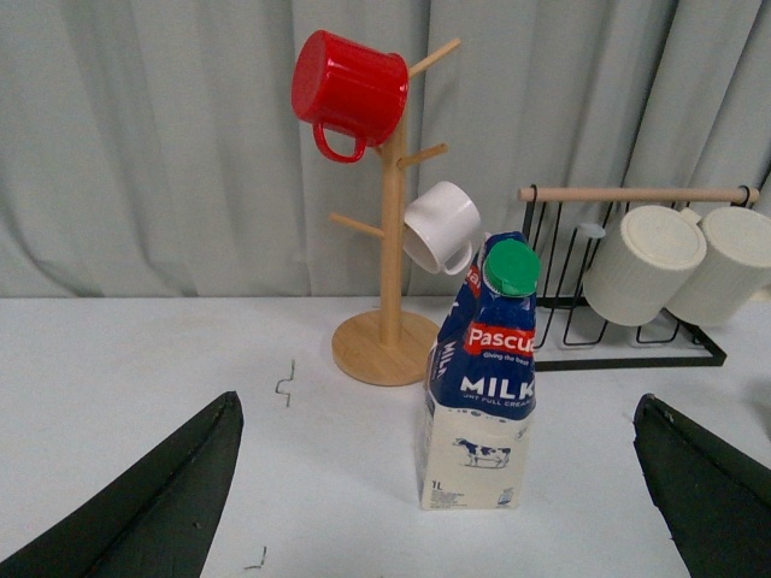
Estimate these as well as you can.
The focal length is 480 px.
Operator: How much jaw opening does the small white mug located at x=654, y=249 require, in m? Roughly is fine.
Robot: Roughly 0.08 meters.
Operator: which one is more distant the small white mug located at x=654, y=249 or the cup located at x=349, y=87
Robot: The small white mug.
Operator: What length does the small white mug located at x=654, y=249 have, in m? Roughly is fine.
Robot: Roughly 0.13 meters.
Operator: How distant is the cup located at x=349, y=87 from the small white mug located at x=654, y=249, in m? Roughly is fine.
Robot: Roughly 0.29 meters.
